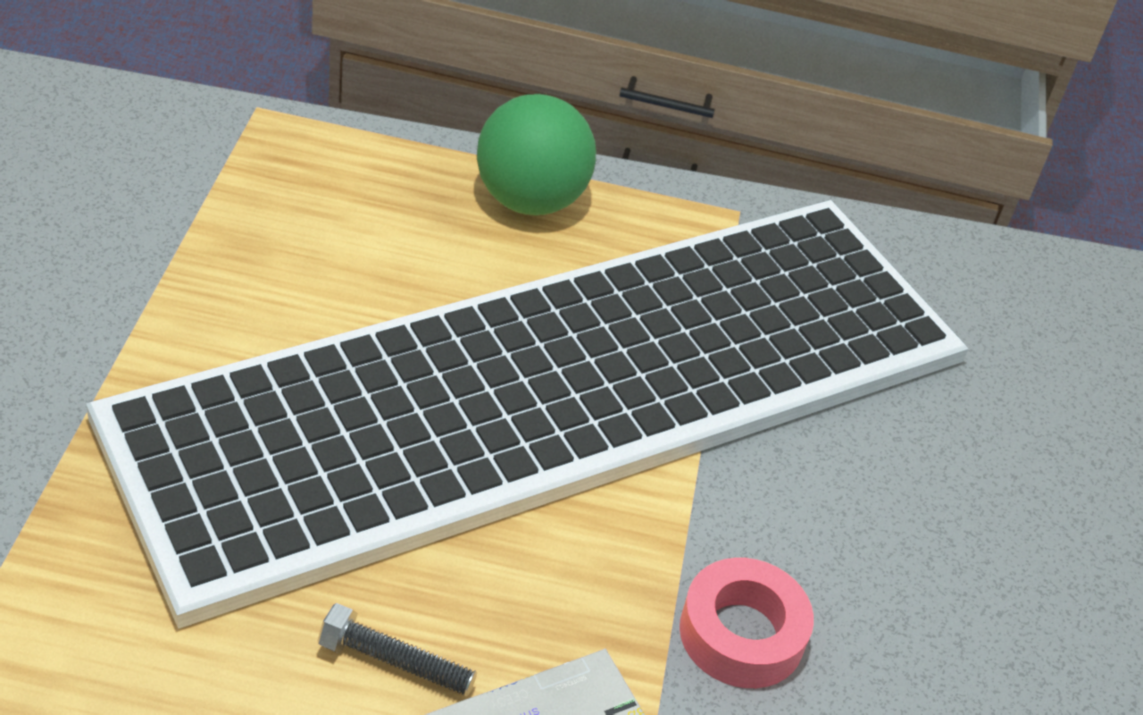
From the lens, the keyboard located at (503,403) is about 76.7cm away.
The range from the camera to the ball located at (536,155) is 84.6cm.
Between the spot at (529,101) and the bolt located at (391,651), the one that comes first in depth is the bolt located at (391,651).
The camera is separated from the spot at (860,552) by 75.3cm.
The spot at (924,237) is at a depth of 92.7cm.
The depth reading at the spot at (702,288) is 84.4cm.
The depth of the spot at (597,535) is 73.9cm.
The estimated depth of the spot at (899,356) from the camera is 83.0cm.
